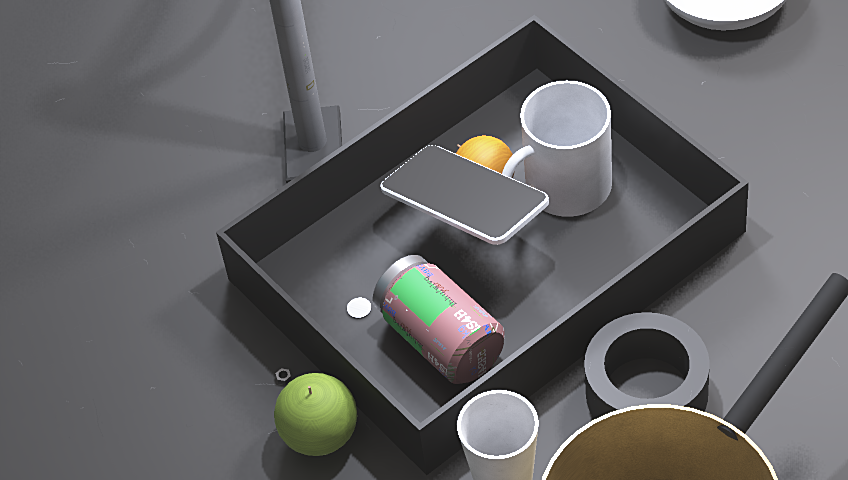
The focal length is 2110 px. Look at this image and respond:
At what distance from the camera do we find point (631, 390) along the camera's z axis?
192.7 centimetres

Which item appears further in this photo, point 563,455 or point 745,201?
point 745,201

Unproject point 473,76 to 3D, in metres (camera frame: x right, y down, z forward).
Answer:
(0.049, -0.163, 2.105)

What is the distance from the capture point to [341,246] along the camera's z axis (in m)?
2.053

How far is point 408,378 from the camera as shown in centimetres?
195.2

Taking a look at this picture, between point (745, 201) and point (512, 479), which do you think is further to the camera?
point (745, 201)

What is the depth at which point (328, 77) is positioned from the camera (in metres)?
2.194

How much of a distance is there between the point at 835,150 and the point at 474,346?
44.2 centimetres

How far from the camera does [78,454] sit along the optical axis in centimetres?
193.5

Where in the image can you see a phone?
[465, 194]

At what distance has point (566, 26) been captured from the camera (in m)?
2.210

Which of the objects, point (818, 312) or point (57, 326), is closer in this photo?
point (818, 312)

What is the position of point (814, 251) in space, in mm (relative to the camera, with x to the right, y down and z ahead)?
(370, 11, 2005)

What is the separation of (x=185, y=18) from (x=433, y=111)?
0.333m

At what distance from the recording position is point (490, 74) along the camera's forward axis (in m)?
2.123

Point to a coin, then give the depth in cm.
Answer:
(359, 308), 200.3 cm

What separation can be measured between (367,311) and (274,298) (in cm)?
9.7

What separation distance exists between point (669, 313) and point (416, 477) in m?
0.289

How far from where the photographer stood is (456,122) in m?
2.134
